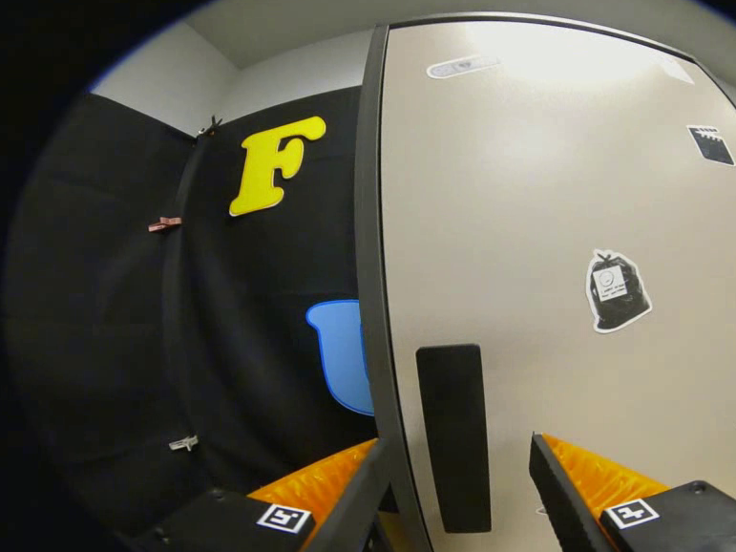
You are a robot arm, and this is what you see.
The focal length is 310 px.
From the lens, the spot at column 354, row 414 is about 0.68 metres away.
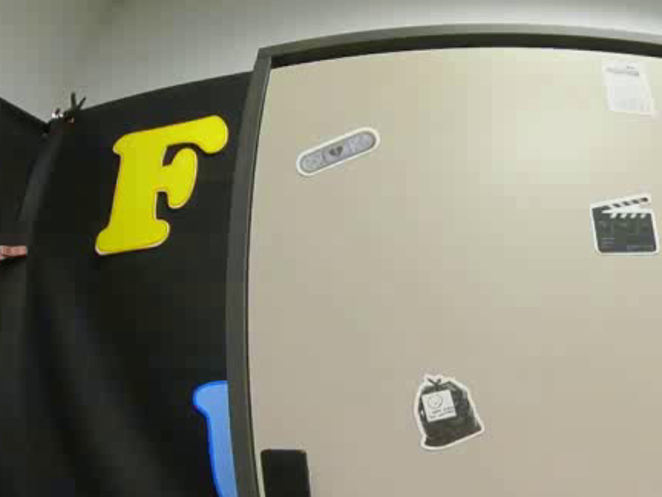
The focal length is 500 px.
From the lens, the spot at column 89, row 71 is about 1.23 metres away.
